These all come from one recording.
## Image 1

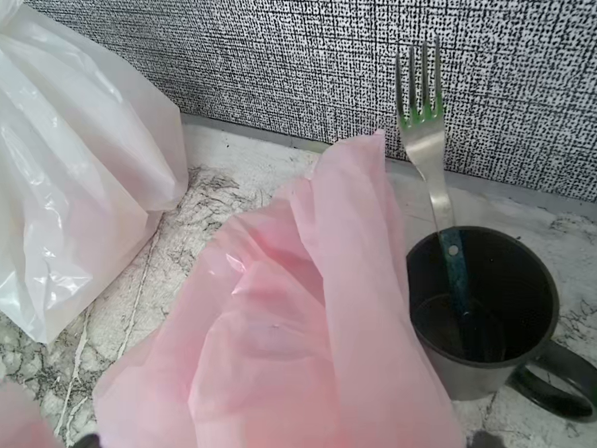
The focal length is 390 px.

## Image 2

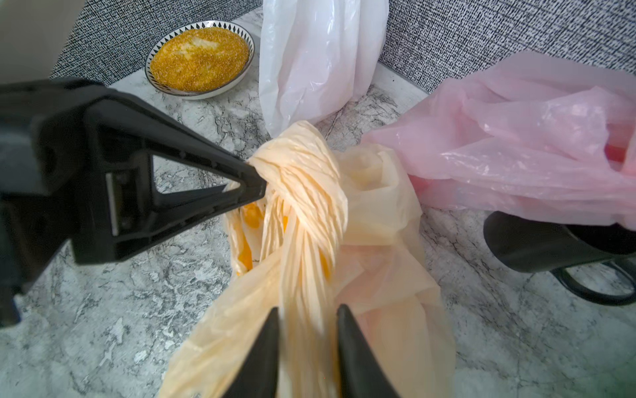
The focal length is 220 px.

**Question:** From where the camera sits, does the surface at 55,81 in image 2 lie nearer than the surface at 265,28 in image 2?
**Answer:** yep

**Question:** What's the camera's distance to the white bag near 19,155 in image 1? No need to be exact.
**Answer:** Estimated at 30 centimeters.

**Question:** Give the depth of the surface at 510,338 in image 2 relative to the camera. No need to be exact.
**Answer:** It's about 26 centimeters away.

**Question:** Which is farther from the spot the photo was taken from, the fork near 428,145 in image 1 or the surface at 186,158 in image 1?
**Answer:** Looks like the surface at 186,158 in image 1.

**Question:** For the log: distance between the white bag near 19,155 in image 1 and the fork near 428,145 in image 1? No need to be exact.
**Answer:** 30 centimeters

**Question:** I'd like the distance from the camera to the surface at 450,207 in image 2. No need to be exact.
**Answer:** Close to 28 centimeters.

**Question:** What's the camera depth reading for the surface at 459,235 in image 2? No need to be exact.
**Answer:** 31 centimeters or so.

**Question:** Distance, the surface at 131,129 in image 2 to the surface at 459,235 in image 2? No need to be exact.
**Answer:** About 37 centimeters, straight-line.

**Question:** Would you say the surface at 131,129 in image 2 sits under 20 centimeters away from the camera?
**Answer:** yep

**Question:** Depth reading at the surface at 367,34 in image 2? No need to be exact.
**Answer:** Estimated at 31 centimeters.

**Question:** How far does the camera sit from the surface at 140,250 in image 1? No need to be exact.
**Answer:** That's 42 centimeters.

